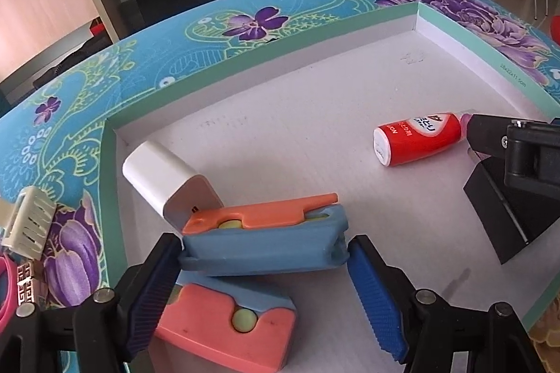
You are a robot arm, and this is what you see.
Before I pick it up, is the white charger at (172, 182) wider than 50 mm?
No
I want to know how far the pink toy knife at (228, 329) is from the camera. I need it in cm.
Roughly 10.4 cm
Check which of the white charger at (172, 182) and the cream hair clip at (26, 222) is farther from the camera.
The cream hair clip
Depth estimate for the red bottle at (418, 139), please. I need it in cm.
Roughly 14.0 cm
